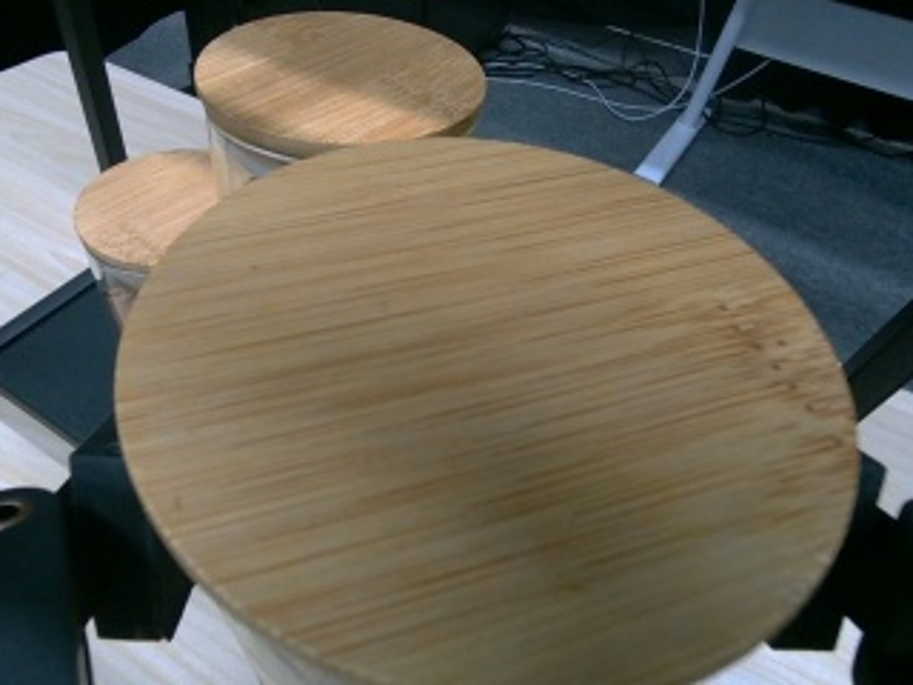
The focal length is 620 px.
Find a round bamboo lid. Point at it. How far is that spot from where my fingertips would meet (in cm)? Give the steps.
Where the fingertips would meet: at (430, 378), depth ≈ 11.2 cm
Round bamboo lid: at (492, 398), depth ≈ 6.6 cm
Ahead = object depth - fingertip depth = 6.6 - 11.2 = -4.6 cm
Right of the fingertips ≈ 0.3 cm
Down from the fingertips ≈ -0.1 cm
Straight-line distance = √(ahead² + right² + down²) = √((-4.6)² + 0.3² + (-0.1)²) = 4.6 cm
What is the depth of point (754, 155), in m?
1.691
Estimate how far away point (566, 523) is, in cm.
5.8
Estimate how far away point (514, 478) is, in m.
0.061
